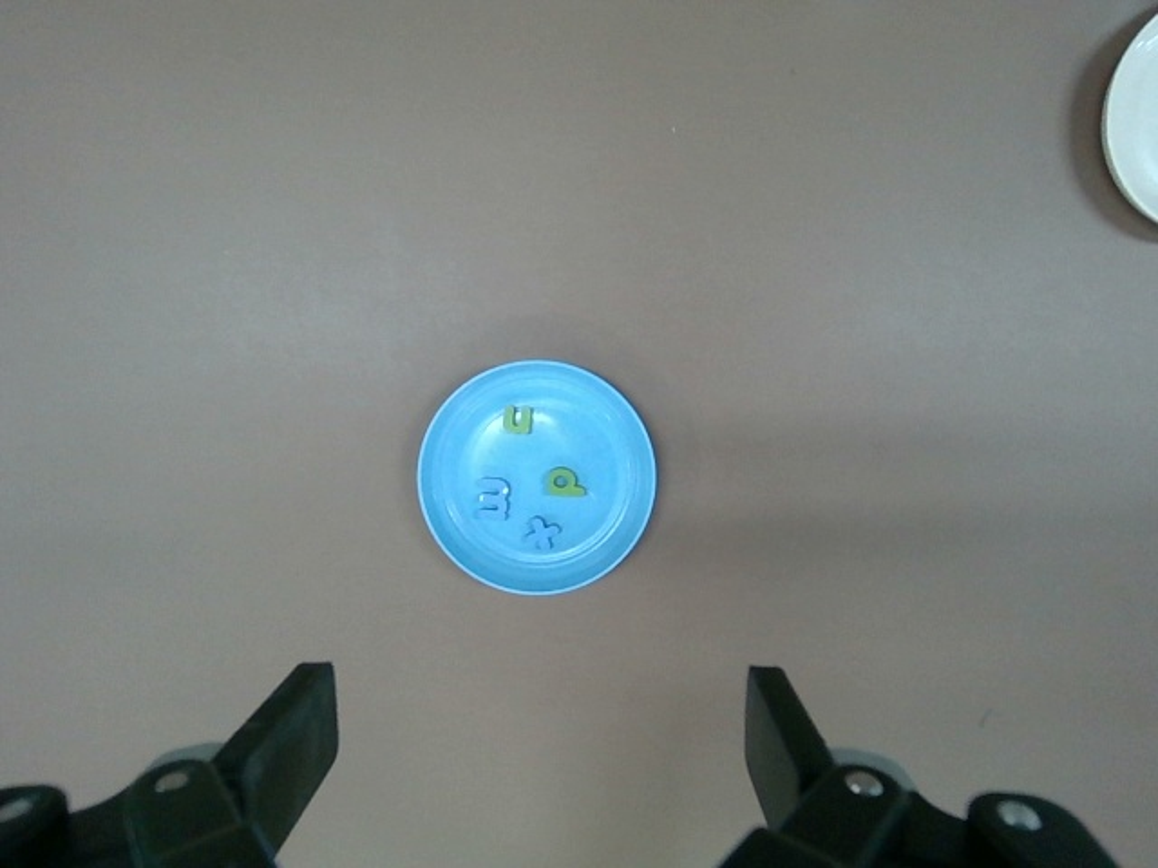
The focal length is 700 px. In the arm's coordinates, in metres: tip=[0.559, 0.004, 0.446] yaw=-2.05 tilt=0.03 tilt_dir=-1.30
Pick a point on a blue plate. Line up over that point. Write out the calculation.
Blue plate: at (607, 436)
Going straight down, the gripper lands at: (563, 478)
Error right in the picture ≈ 0.039 m
Error up in the picture ≈ 0.036 m
Picture right, in the arm's axes = (cos(yaw), sin(yaw)) = (cos(-2.05), sin(-2.05)) = (-0.461, -0.887)
Picture up, in the arm's axes = (-sin(yaw), cos(yaw)) = (0.887, -0.461)
Move = error right × picture right + error up × picture up = 0.039 × (-0.461, -0.887) + 0.036 × (0.887, -0.461) = (0.014, -0.051) m
New position = tip + move = (0.559, 0.004) + (0.014, -0.051) = (0.573, -0.047) m
Distance to move = √(0.014² + (-0.051)²) = 0.053 m
Already lined up (within 0.02 m)? 0.053 ≥ 0.02, so no
